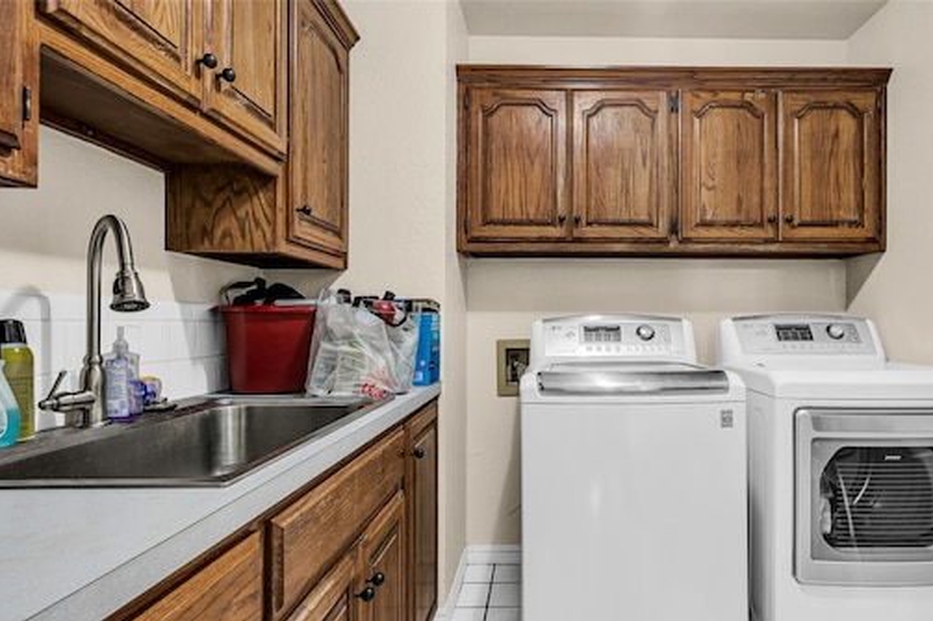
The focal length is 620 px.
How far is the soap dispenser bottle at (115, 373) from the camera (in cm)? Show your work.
Edge pixels: (117, 326), (120, 420)
Physical size ≈ 19.5 cm
Size in the image = sqrt((120 - 117)^2 + (420 - 326)^2) = 94 px
Distance = focal length * physical size / size in the image = 620 * 19.5 / 94 = 128.6 cm
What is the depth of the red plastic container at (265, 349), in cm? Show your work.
Edge pixels: (214, 309), (315, 309)
Physical size ≈ 30.0 cm
Size in the image = 315 - 214 = 101 px
Distance = focal length * physical size / size in the image = 620 * 30.0 / 101 = 184.2 cm
